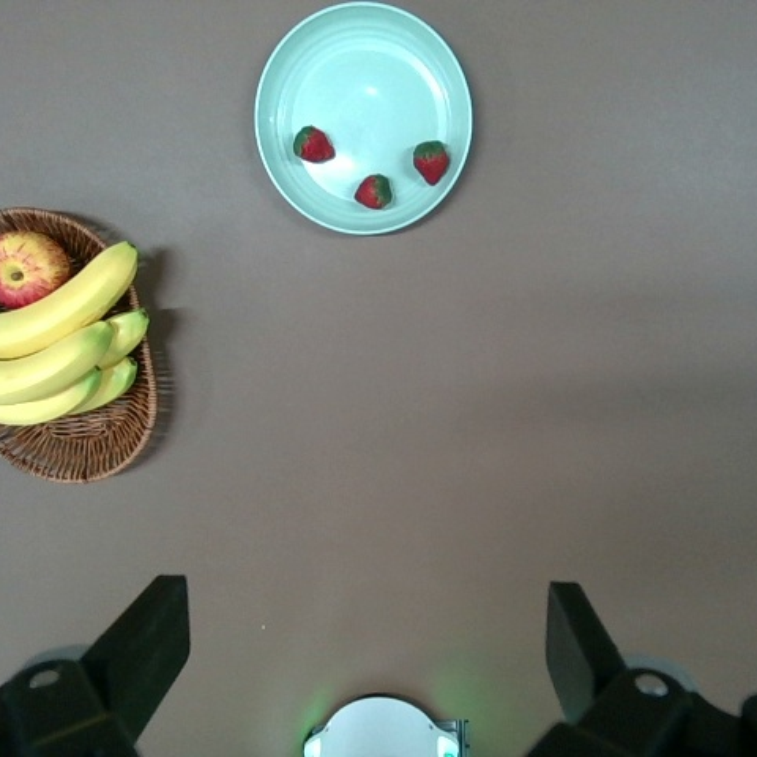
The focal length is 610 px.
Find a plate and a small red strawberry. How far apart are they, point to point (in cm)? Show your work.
Plate: pixel (361, 71), depth ≈ 56.2 cm
Small red strawberry: pixel (431, 161), depth ≈ 55.1 cm
Difference in the image plane ≈ 10.9 cm
Depth difference = 56.2 - 55.1 = 1.1 cm
Total distance = √(difference in the image plane² + depth difference²) = √(10.9² + 1.1²) = 11.0 cm
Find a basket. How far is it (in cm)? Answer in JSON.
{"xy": [84, 448], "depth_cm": 65.1}
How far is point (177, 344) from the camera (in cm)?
63.3
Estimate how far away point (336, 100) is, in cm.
56.8
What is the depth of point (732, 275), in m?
0.604
